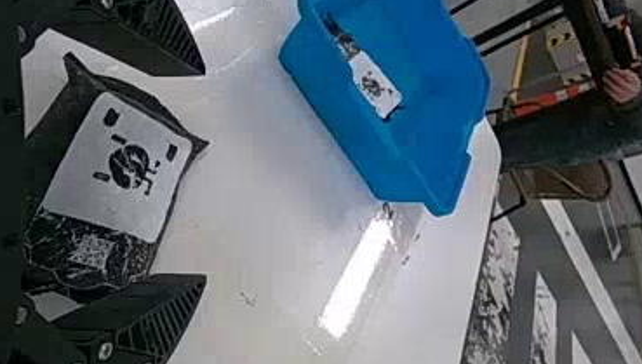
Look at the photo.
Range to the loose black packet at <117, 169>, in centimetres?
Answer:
The loose black packet at <117, 169> sits about 20.0 centimetres away.
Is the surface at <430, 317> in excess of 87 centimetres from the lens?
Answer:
No
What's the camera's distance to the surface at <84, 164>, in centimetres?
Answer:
It's about 19.0 centimetres away.
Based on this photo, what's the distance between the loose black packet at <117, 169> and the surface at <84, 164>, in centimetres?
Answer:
Just about 1.5 centimetres.
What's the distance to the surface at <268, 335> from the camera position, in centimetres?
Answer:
Maybe 27.5 centimetres.
